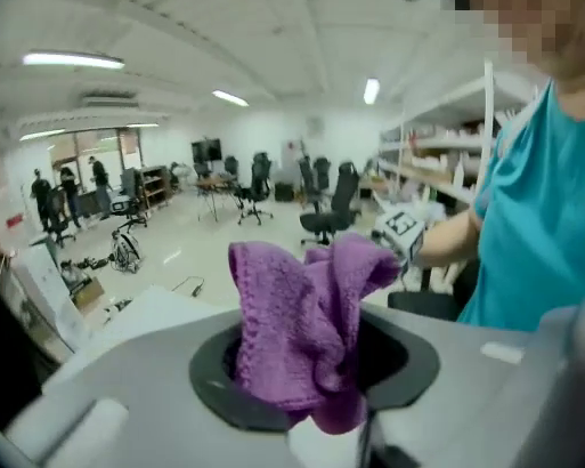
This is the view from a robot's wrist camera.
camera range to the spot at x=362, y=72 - 2.439m
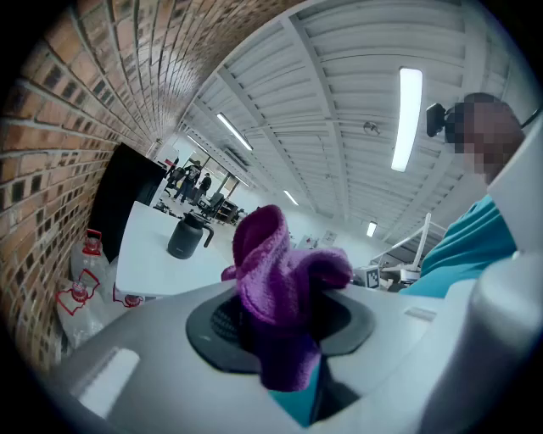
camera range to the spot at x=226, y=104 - 2.383m
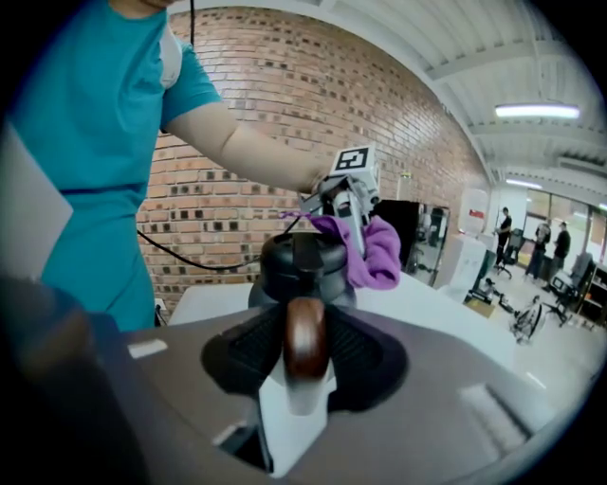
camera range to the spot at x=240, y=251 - 0.719m
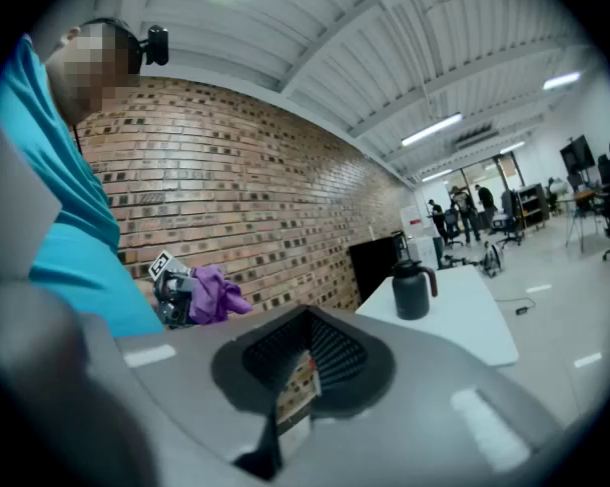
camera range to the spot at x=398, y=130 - 2.287m
